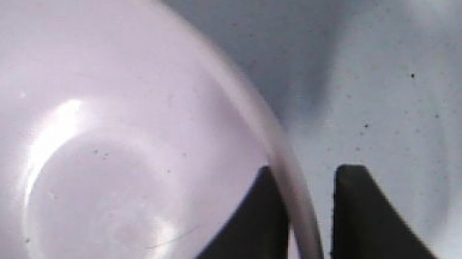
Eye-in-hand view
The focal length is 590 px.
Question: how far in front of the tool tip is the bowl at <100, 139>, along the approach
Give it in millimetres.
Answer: 35 mm.

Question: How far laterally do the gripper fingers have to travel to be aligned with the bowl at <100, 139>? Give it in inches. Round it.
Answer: Left by 2 in.

